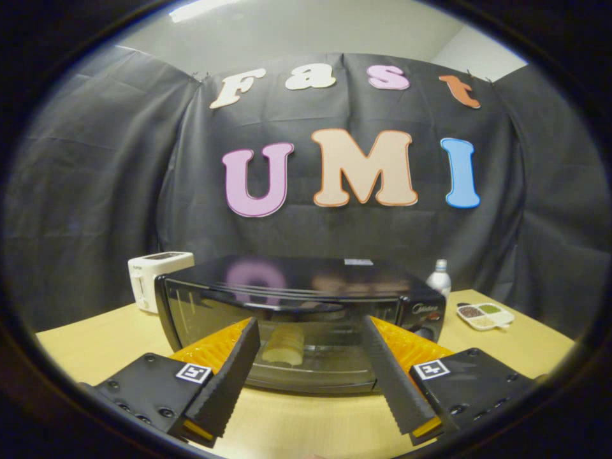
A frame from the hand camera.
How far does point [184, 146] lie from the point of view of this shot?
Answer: Approximately 81.3 centimeters.
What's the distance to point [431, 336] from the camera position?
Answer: Estimated at 16.2 centimeters.
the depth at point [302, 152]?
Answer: It's roughly 70.4 centimeters from the lens.
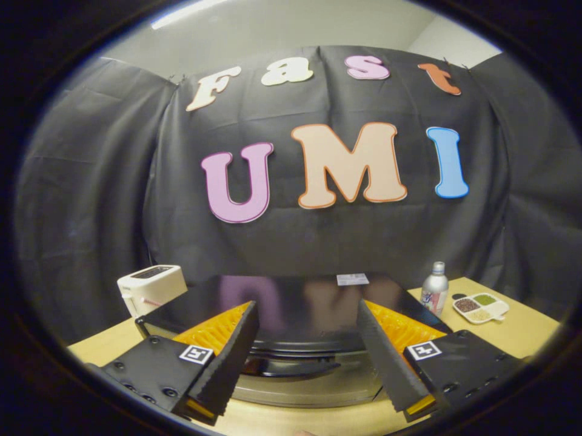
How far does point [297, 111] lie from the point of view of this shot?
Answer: Approximately 62.4 centimeters.
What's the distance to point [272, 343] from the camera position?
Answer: Estimated at 14.8 centimeters.
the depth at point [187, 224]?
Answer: It's roughly 75.5 centimeters from the lens.
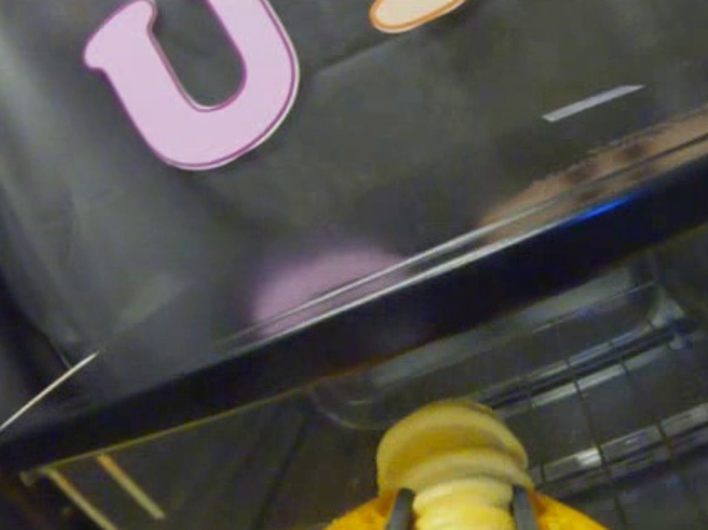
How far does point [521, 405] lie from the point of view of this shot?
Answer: Approximately 28.9 centimeters.
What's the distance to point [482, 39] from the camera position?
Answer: Estimated at 53.1 centimeters.
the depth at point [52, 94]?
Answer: It's roughly 71.5 centimeters from the lens.
